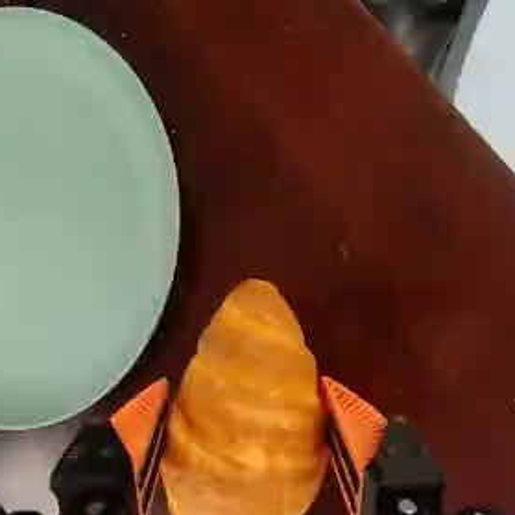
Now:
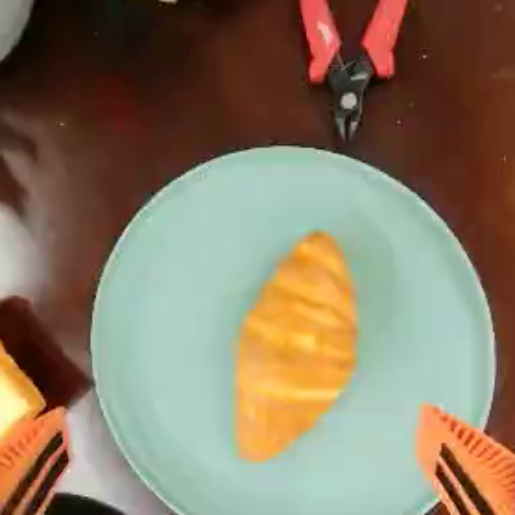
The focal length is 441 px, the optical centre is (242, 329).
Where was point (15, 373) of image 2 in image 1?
out of view
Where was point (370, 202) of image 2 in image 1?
[40, 42]
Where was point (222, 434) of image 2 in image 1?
out of view
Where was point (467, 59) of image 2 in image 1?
out of view
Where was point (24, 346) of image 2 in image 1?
out of view
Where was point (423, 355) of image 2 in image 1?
[124, 173]
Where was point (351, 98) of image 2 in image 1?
out of view
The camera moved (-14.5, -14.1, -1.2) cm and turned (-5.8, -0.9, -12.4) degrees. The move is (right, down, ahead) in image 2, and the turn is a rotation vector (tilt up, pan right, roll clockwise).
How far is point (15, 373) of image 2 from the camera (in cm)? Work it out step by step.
Match in image 1: out of view, so can't triangulate
Estimated depth ≈ 33.2 cm
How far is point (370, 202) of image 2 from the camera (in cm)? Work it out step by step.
Match in image 1: (40, 42)
Lens distortion: small
With the camera's turn undone = (40, 42) rotated by (5.8, 0.9, 12.4) degrees = (108, -64)
Shift in y = -64 - 202 = -266 px
Pixels from centre = -64 - 329 = -393 px
Depth = (focal length * move down - pixels from centre * move ahead) / shift = (441 * (-14.1) - (-393) * (-1.2)) / (-266) = (-6218.1 - 471.6) / (-266) = -6689.7 / (-266) = 25.1 cm
